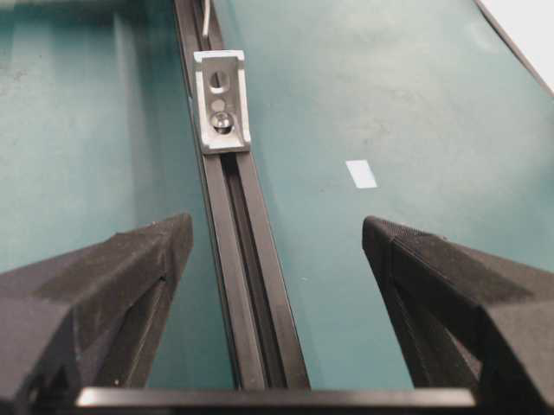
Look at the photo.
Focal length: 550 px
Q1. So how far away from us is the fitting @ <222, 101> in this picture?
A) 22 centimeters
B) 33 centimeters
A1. A

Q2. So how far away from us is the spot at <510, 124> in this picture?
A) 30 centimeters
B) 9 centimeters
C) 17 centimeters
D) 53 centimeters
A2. A

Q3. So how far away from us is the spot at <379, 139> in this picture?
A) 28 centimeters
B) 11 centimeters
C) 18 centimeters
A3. A

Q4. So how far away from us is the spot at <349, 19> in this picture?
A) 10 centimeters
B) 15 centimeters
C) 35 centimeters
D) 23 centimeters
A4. C

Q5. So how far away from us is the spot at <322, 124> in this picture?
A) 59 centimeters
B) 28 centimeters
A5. B

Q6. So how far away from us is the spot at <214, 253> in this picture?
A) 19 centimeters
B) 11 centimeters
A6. A

